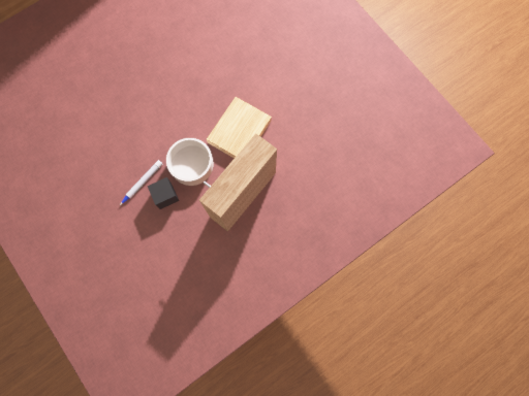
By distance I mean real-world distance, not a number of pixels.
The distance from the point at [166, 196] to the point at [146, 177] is 92 millimeters.
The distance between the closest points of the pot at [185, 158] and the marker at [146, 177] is 18 millimeters.
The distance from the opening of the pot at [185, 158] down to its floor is 39 millimeters.
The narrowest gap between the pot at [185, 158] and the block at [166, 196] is 14 millimeters.
